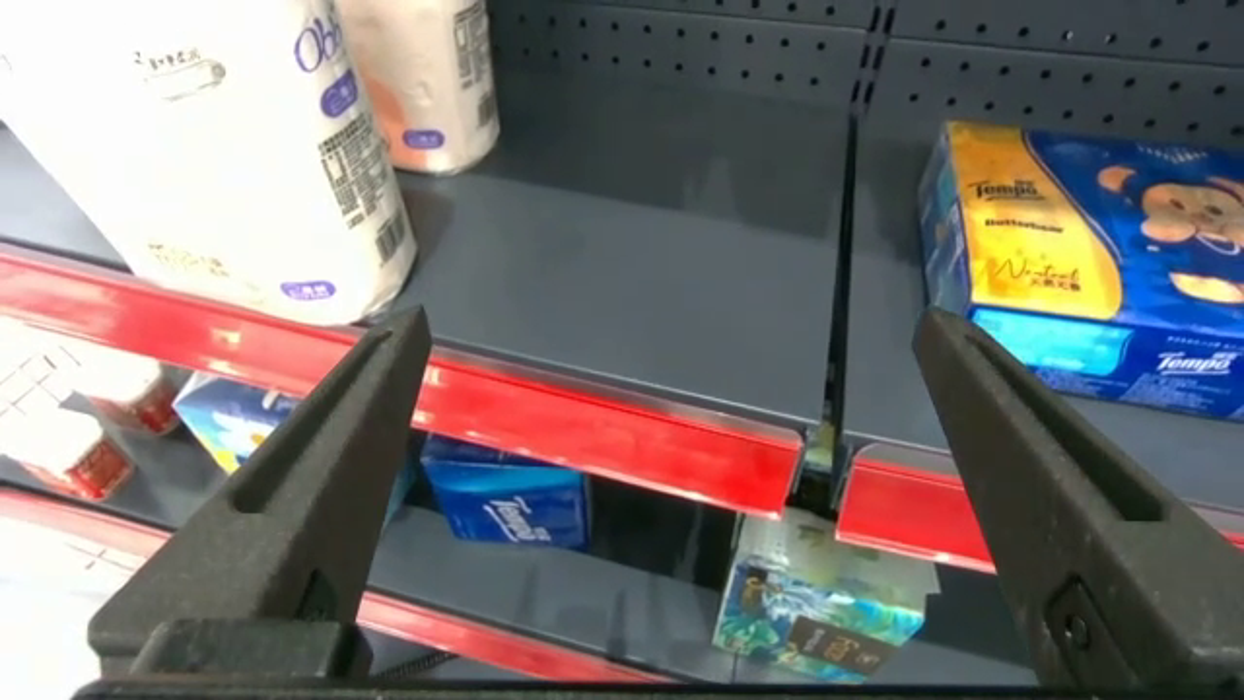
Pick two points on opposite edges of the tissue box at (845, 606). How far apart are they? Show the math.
Real size ≈ 13.7 cm
Edges: (731, 570), (918, 629)
Size in the image = sqrt((918 - 731)^2 + (629 - 570)^2) = 196 px
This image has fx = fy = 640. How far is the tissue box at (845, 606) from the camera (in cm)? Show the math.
Distance from the camera = focal length * real size / size in the image = 640 * 13.7 / 196 = 44.7 cm
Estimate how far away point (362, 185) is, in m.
0.277
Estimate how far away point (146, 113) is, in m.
0.222
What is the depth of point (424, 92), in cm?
36.2
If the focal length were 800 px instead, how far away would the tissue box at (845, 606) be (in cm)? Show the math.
Distance from the camera = focal length * real size / size in the image = 800 * 13.7 / 196 = 55.9 cm
